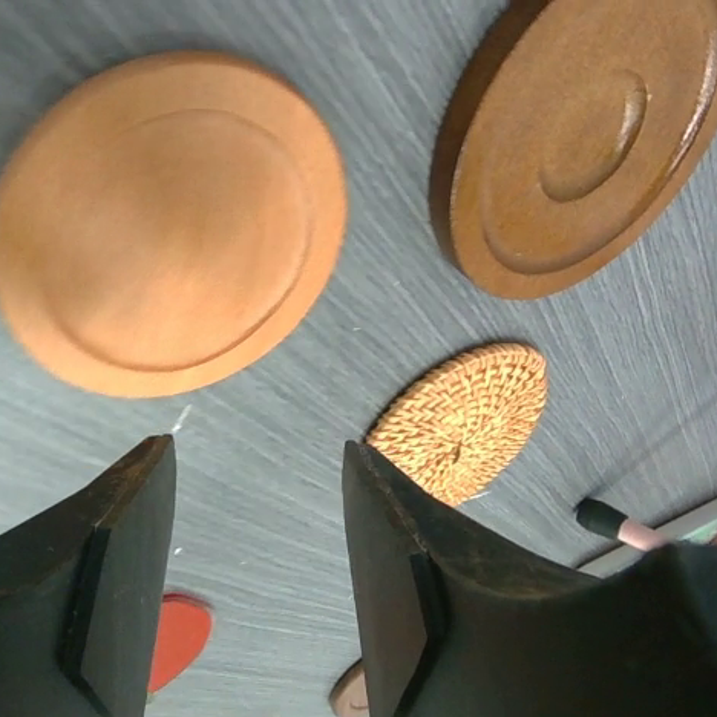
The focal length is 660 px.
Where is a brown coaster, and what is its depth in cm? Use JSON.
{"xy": [166, 215], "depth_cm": 15.4}
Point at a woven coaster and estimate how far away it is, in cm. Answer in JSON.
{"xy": [455, 428], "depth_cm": 27.0}
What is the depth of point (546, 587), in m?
0.07
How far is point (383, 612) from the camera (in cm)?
9.5
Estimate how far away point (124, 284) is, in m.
0.16
